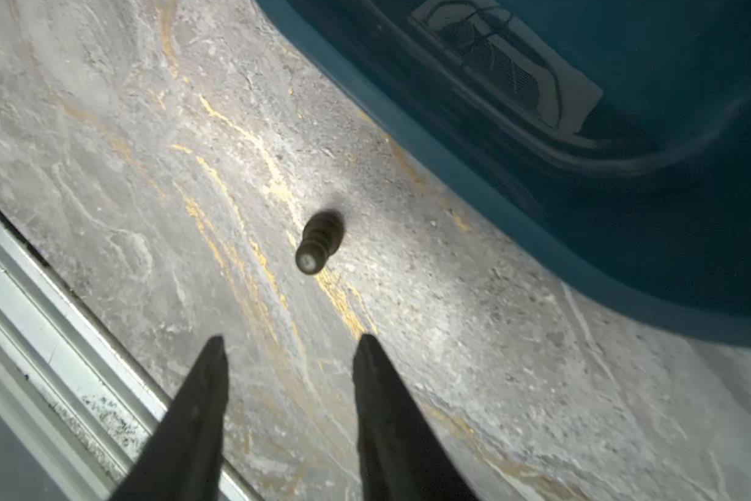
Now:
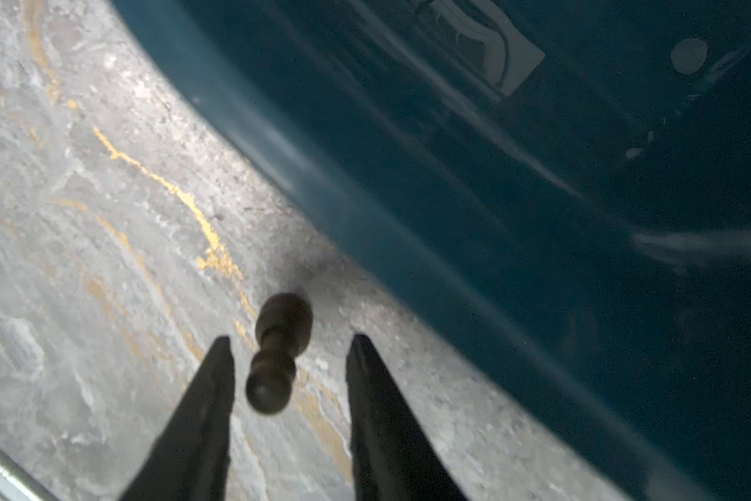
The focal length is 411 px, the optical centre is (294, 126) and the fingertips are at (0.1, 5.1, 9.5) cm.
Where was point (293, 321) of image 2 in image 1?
[329, 226]
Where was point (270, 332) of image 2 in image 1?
[313, 232]
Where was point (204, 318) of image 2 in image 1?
[267, 232]
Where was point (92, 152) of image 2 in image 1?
[196, 112]
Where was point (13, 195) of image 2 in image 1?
[142, 143]
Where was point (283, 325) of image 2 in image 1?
[322, 228]
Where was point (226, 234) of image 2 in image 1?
[284, 169]
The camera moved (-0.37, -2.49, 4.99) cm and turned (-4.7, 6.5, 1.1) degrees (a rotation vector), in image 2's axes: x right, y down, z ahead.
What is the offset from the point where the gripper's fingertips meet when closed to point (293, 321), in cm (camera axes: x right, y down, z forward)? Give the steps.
In image 1: (329, 226)
Lens distortion: small
Corrected for the turn = (329, 226) rotated by (4.7, -6.5, -1.1) degrees = (284, 190)
Shift in y = 190 - 321 = -131 px
Pixels from centre = 190 - 126 = 64 px
Depth = (focal length * move down - pixels from centre * move ahead) / shift = (411 * (-2.49) - 64 * 4.99) / (-131) = (-1023.39 - 319.36) / (-131) = -1342.75 / (-131) = 10.2 cm
Right of the camera: about 0.0 cm
Down from the camera: about 4.5 cm
From the fingertips = (right, down, depth) - fingertips = (0.0, 4.5, 10.2) - (0.1, 5.1, 9.5) = (-0.1, -0.6, 0.7) cm
Would closing now pinch that exact spot? maybe
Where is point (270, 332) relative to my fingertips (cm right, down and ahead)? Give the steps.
In image 1: (313, 232)
Lens distortion: small
Corrected for the turn = (313, 232) rotated by (4.7, -6.5, -1.1) degrees = (268, 197)
Shift in y = 197 - 332 = -135 px
Pixels from centre = 197 - 126 = 71 px
Depth = (focal length * move down - pixels from centre * move ahead) / shift = (411 * (-2.49) - 71 * 4.99) / (-135) = (-1023.39 - 354.29) / (-135) = -1377.68 / (-135) = 10.2 cm
Right of the camera: about -0.6 cm
Down from the camera: about 4.7 cm
From the fingertips = (right, down, depth) - fingertips = (-0.6, 4.7, 10.2) - (0.1, 5.1, 9.5) = (-0.7, -0.4, 0.7) cm
Would closing now pinch that exact spot? maybe
